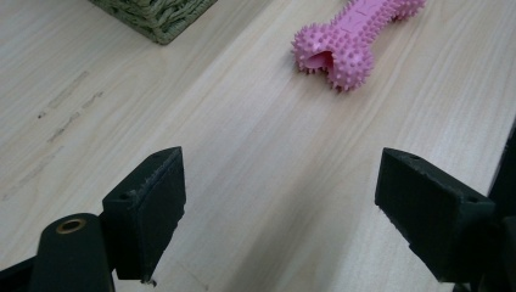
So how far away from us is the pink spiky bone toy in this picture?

I'd estimate 0.173m.

